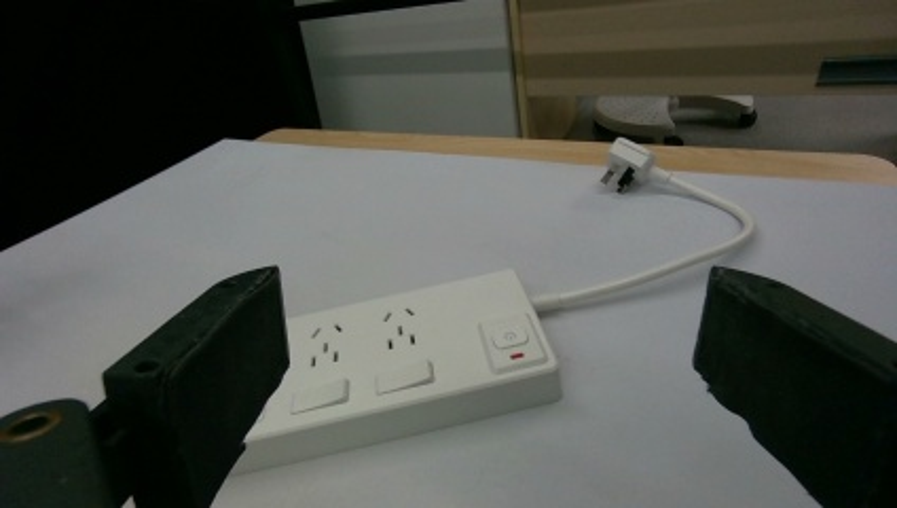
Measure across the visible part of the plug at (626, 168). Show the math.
Physical size ≈ 3.7 cm
Opposite edges: (618, 187), (637, 145)
Apparent size = √((637 - 618)² + (187 - 145)²) = 46 px
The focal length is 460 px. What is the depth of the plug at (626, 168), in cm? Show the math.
Distance = focal length · physical size / apparent size = 460 · 3.7 / 46 = 37.0 cm
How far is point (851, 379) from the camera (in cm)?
6.3
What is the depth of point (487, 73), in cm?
151.5
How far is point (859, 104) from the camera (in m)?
1.760
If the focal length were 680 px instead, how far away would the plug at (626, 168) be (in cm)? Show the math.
Distance = focal length · physical size / apparent size = 680 · 3.7 / 46 = 54.7 cm
